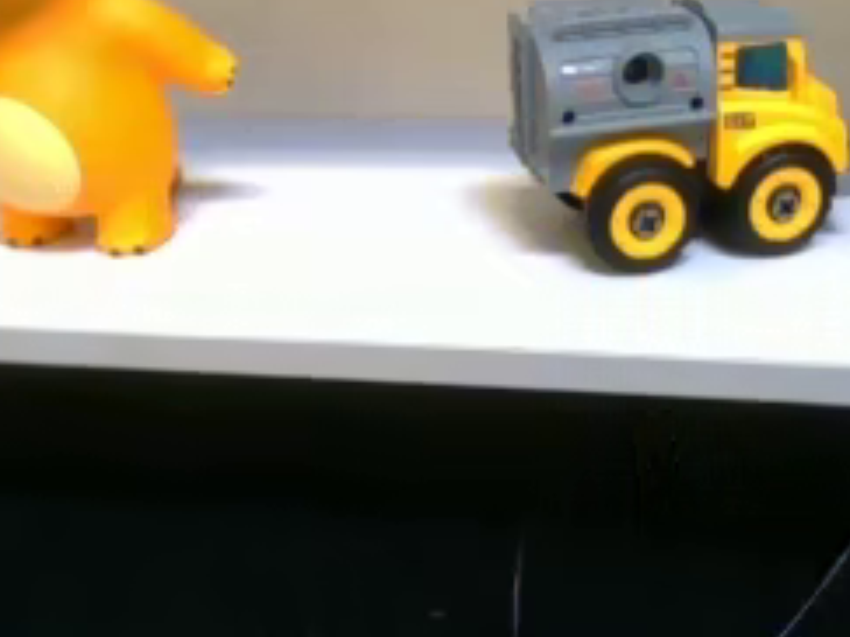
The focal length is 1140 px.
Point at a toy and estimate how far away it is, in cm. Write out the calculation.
Pixel: (669, 99)
Endpoints: (673, 1), (691, 235)
Size in the image = sqrt((691 - 673)^2 + (235 - 1)^2) = 235 px
Real size: about 6.5 cm
Depth = focal length * real size / size in the image = 1140 * 6.5 / 235 = 31.5 cm
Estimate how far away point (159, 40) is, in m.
0.343
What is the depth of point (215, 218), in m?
0.388
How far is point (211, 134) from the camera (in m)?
0.469
